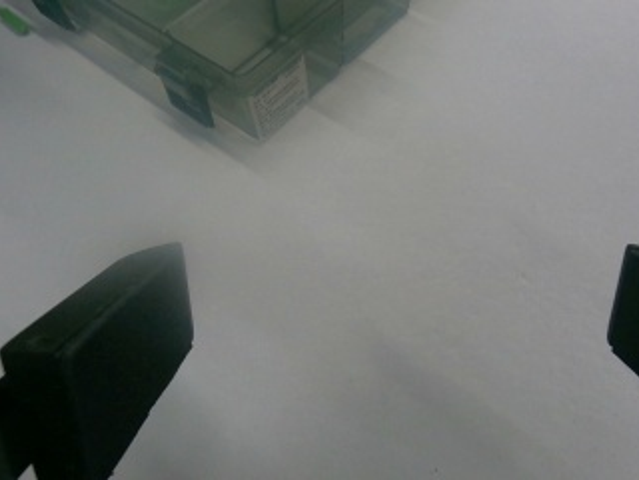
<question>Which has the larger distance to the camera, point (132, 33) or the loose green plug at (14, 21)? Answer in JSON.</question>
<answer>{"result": "loose green plug at (14, 21)"}</answer>
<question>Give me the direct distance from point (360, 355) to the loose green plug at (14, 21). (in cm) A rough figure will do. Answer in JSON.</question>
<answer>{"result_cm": 28}</answer>
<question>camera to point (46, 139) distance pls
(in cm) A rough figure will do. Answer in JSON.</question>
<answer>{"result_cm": 23}</answer>
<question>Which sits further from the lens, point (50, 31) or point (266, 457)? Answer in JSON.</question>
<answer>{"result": "point (50, 31)"}</answer>
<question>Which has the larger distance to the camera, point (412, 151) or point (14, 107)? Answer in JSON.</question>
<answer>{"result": "point (14, 107)"}</answer>
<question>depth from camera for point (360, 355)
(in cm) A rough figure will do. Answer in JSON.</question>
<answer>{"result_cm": 16}</answer>
